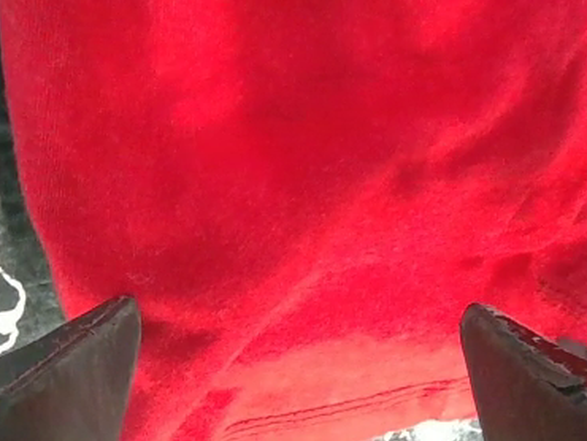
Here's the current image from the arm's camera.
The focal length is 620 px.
1. Tell me whether the spot at column 560, row 88 is closer to the camera than the spot at column 7, row 429. Answer yes or no.
no
2. Camera distance of the spot at column 19, row 92?
roughly 13.2 centimetres
3. How far back from the lens is the spot at column 280, row 256?
roughly 15.7 centimetres
